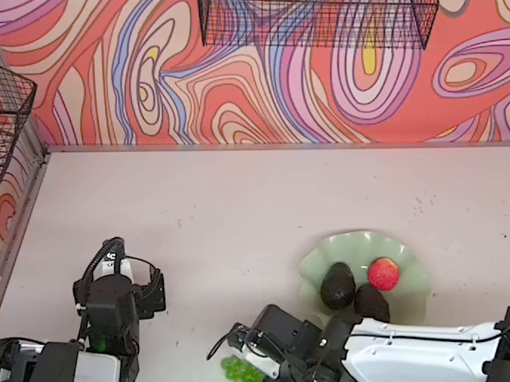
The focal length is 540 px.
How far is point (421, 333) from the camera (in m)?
0.57
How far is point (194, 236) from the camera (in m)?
1.11
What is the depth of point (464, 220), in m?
1.11
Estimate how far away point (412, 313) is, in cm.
93.8
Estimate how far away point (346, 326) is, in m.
0.65
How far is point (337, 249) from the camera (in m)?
1.00
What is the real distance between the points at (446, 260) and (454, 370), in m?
0.58
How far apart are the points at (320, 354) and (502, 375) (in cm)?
22.0
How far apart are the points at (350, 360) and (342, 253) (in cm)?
40.8
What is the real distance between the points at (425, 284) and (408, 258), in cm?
6.0
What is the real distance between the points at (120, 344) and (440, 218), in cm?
68.9
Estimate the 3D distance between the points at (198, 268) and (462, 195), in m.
0.58
